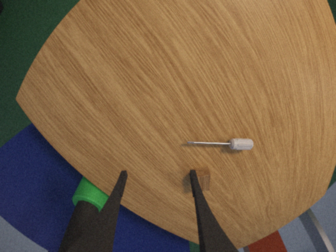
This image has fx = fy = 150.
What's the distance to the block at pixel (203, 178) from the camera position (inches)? About 9.6in
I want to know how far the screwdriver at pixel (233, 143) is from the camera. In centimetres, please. About 22.2cm
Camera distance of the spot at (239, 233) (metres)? About 0.441m
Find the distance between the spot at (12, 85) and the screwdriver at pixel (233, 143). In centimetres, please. About 186.3cm
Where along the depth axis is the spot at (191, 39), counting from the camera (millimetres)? About 168mm
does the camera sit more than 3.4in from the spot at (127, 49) Yes
